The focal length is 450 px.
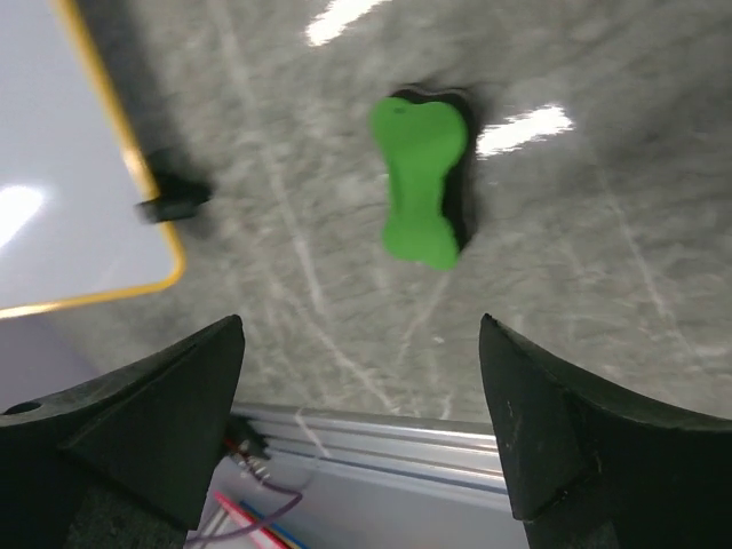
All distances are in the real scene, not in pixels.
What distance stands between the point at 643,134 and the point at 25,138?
280 mm

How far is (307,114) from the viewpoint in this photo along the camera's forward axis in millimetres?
203

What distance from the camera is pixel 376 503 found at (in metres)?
0.472

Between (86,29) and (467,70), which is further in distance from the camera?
(86,29)

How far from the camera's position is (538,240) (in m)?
0.186

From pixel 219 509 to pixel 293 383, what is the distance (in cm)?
61.9

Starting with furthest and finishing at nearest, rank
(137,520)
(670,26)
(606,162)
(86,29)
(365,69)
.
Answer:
(86,29) > (365,69) > (606,162) > (670,26) > (137,520)

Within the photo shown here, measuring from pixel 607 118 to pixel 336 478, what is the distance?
0.449 metres

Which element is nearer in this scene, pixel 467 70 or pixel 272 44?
pixel 467 70

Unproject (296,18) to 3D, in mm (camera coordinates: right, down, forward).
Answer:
(-31, -100, 177)

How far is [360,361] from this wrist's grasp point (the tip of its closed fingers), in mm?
169

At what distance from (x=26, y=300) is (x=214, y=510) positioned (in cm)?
71.4

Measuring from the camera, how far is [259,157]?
0.235 meters

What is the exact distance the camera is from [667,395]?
20.3cm

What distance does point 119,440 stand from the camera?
78 millimetres

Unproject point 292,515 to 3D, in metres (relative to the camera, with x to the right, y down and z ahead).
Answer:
(-0.127, 0.370, 0.680)

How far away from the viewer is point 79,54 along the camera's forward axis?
209 millimetres

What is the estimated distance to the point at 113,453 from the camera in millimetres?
77

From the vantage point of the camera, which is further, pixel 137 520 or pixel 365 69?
pixel 365 69

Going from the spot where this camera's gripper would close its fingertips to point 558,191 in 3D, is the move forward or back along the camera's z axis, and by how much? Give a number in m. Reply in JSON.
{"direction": "forward", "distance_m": 0.020}

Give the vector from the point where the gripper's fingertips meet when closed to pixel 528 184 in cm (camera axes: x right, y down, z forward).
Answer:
(6.5, -5.2, 2.4)

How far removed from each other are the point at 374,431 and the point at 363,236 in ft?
0.655

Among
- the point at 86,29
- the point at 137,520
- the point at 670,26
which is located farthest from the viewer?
the point at 86,29

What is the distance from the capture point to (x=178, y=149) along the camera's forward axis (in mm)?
263

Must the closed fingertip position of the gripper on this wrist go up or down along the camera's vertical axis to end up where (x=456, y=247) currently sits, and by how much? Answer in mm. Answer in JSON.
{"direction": "up", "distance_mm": 29}

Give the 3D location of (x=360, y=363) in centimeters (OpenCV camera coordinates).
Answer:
(-1.0, 6.3, 31.3)

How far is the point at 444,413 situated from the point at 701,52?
9.49 inches
